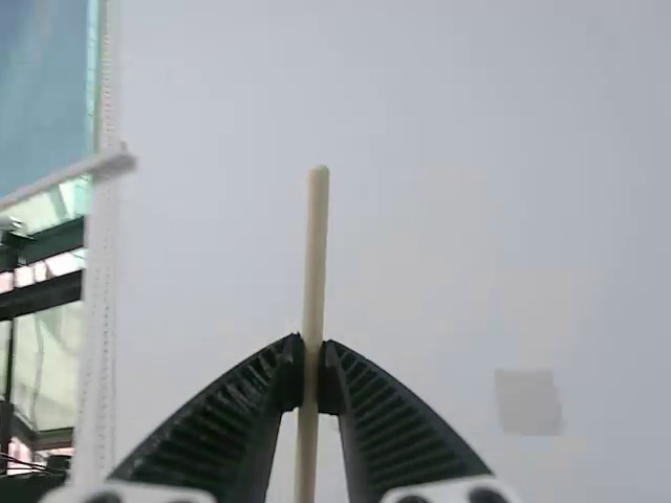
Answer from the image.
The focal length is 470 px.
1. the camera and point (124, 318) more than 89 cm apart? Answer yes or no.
No
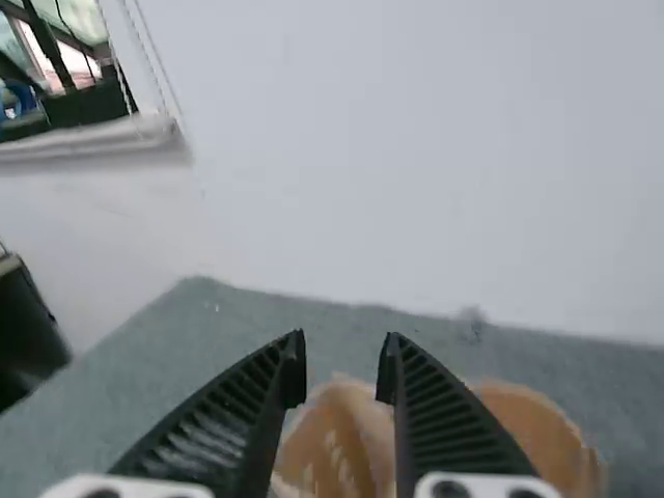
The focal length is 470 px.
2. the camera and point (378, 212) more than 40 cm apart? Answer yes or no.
Yes
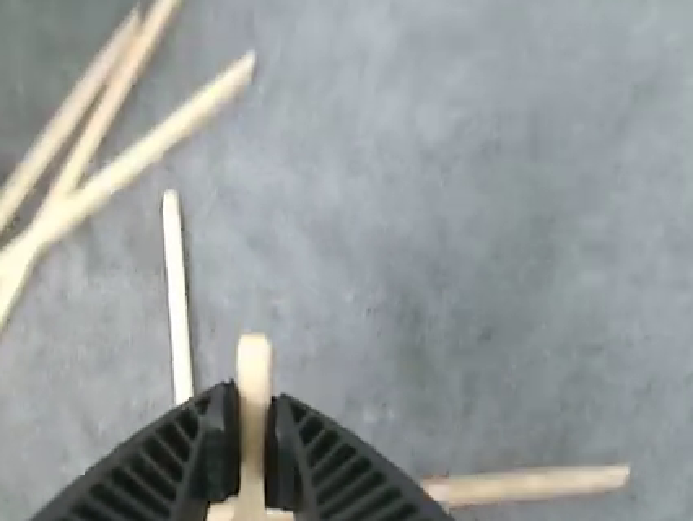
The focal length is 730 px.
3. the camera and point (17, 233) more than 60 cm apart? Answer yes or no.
No
